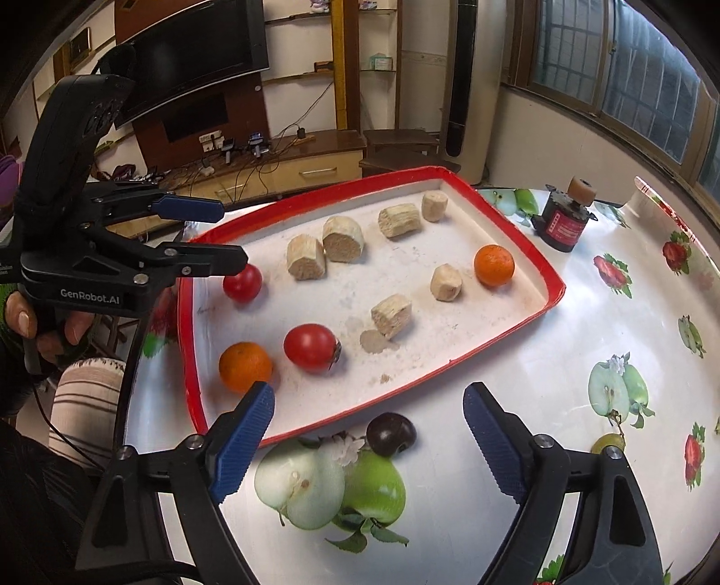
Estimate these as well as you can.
(1) Point to any table. Not visible? Then just say "none".
Solution: [562, 341]
(2) Estimate depth: pixel [236, 529]. (Unit: inches) No need to be exact.
Solution: 5 inches, roughly.
(3) what depth is the dark plum @ [390, 434] at
(Unit: inches) No need to be exact. Not visible? Then just say "none".
Solution: Maybe 6 inches.
(4) Find the fruit-print tablecloth. Give the pixel, then the depth in inches. Not visible? Then just say "none".
Solution: [585, 341], 8 inches
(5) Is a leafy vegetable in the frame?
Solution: No
